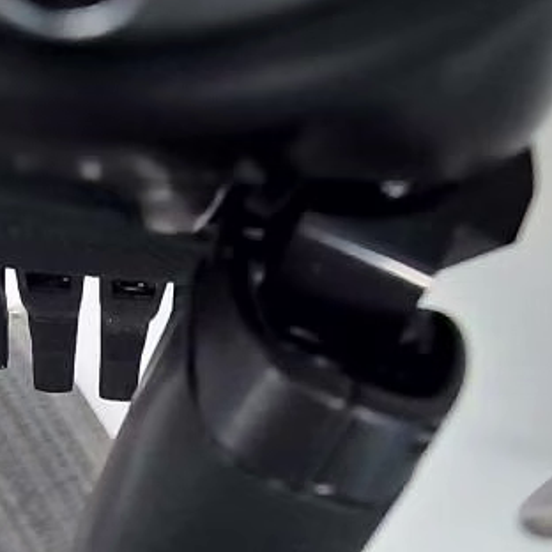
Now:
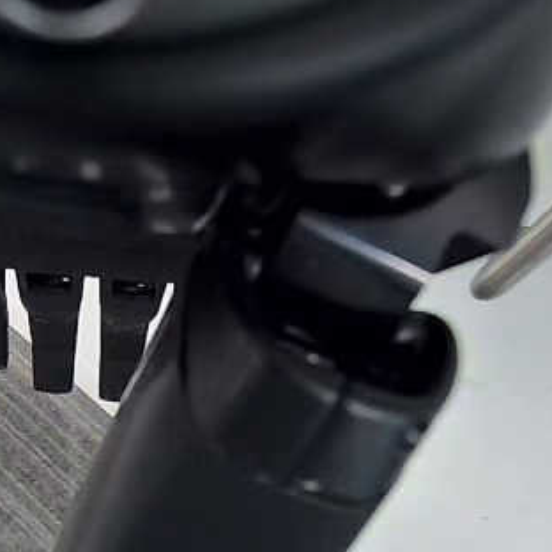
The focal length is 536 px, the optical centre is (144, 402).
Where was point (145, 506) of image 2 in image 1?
on the gripper
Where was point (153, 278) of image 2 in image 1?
on the gripper
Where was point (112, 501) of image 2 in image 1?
on the gripper
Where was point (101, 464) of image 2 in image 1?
on the gripper
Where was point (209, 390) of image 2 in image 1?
on the gripper
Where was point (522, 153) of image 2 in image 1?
on the gripper
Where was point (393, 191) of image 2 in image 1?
on the gripper
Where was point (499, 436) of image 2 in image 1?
out of view
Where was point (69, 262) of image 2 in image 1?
on the gripper
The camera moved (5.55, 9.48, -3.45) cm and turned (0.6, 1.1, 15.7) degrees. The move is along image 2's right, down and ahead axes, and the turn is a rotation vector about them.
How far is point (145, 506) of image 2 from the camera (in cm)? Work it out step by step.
Match in image 1: it moves with the camera, so can't triangulate
Depth ≈ 6.5 cm
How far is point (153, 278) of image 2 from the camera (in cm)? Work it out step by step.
Match in image 1: it moves with the camera, so can't triangulate
Depth ≈ 7.5 cm
